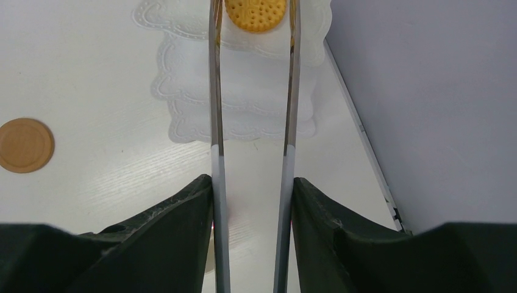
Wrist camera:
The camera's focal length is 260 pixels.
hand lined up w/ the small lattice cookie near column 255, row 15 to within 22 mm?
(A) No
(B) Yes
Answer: A
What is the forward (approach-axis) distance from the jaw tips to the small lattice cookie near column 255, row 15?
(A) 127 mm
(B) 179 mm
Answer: A
